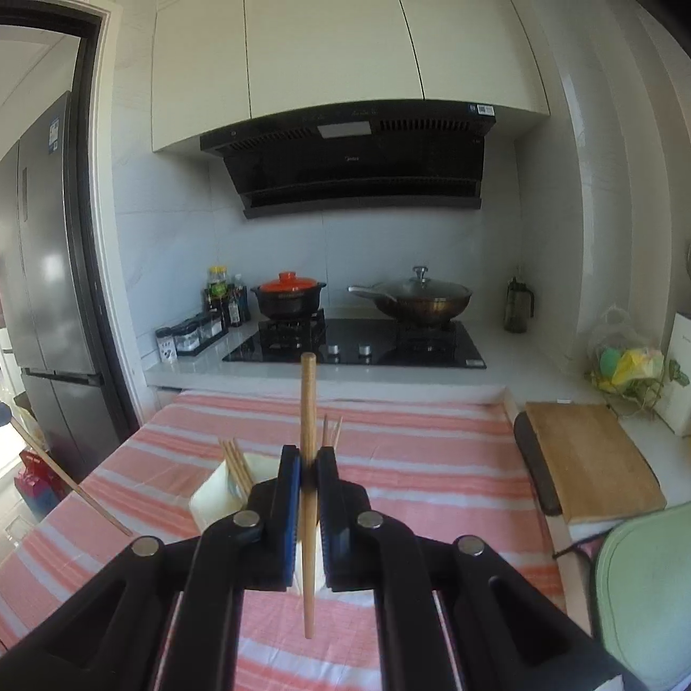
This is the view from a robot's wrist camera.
the red-lidded pot physical width: 20.1 centimeters
the wok at <419, 301> range from camera: 81.5 centimeters
camera-nearest of the fridge and the pink striped cloth: The pink striped cloth
